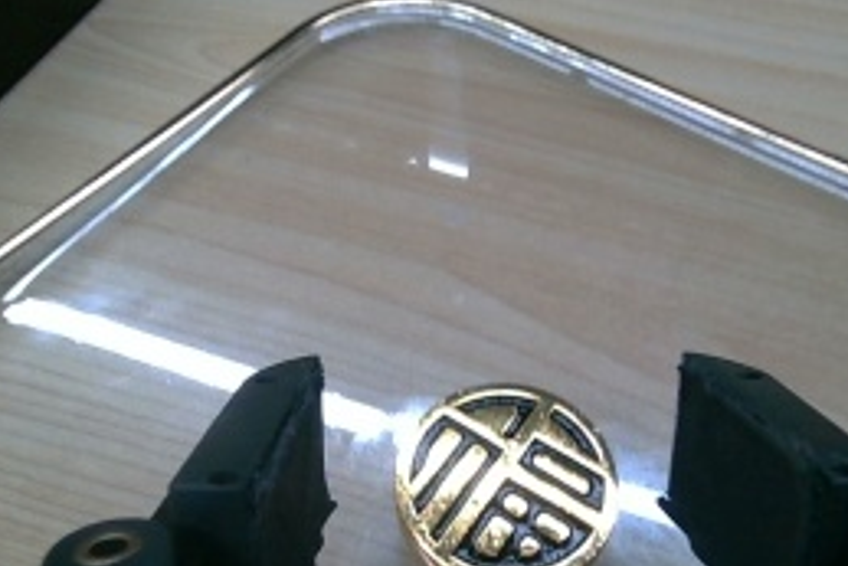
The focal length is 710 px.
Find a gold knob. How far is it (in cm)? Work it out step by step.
Pixel: (505, 489)
Endpoints: (397, 489), (617, 489)
Size in pixels = 617 − 397 = 220 px
Actual size ≈ 3.4 cm
Depth = focal length × actual size / size in pixels = 710 × 3.4 / 220 = 11.0 cm
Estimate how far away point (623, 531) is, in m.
0.132
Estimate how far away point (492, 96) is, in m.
0.197
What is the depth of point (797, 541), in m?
0.070
